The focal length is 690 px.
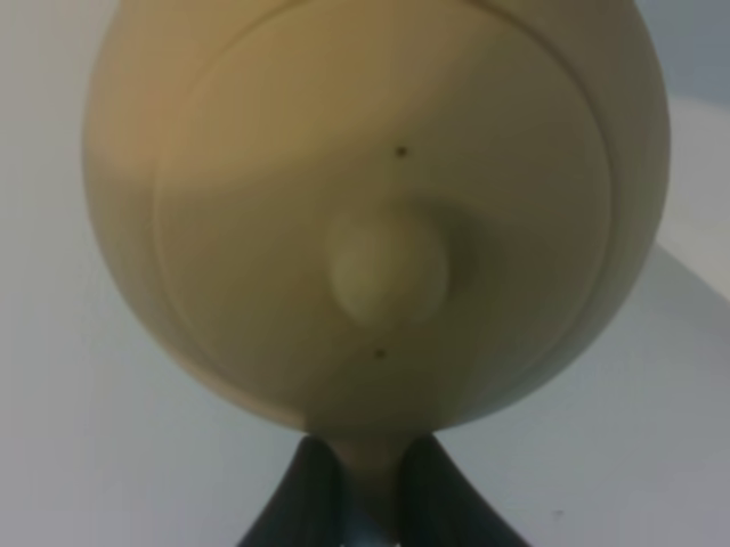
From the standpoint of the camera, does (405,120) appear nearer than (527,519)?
Yes

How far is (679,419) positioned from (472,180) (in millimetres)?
240

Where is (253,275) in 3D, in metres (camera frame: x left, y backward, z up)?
(0.017, -0.097, 0.000)

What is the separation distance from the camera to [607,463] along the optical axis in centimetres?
29.4

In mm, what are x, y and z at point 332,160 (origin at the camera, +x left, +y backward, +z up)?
(5, -90, 15)

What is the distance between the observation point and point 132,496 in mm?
271

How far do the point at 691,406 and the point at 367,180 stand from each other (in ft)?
0.820

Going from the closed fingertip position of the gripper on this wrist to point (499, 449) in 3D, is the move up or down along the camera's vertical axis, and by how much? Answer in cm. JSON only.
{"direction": "down", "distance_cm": 4.2}

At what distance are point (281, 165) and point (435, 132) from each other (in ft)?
0.067

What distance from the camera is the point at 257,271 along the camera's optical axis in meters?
0.097

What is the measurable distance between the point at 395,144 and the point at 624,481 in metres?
0.254

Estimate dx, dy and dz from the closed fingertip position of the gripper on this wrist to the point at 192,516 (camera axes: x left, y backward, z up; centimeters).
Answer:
(7.4, -15.0, -6.4)

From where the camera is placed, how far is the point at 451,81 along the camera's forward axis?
0.289 ft

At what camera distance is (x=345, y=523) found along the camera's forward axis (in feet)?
0.309

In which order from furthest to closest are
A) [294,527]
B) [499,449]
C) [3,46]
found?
[499,449]
[3,46]
[294,527]

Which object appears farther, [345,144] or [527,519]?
[527,519]

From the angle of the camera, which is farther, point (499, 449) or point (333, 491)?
point (499, 449)

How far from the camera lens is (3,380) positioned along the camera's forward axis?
0.830 feet

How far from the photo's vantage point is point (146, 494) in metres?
0.271

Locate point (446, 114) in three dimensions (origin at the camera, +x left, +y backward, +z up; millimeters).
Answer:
(-10, -89, 21)

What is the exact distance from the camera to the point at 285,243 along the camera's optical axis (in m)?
0.095

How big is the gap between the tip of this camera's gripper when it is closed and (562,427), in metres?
0.186

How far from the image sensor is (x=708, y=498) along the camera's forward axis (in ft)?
0.984

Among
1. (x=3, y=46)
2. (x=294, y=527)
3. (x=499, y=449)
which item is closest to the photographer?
(x=294, y=527)

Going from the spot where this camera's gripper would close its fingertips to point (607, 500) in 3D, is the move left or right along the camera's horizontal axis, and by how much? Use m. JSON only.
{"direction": "right", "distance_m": 0.097}
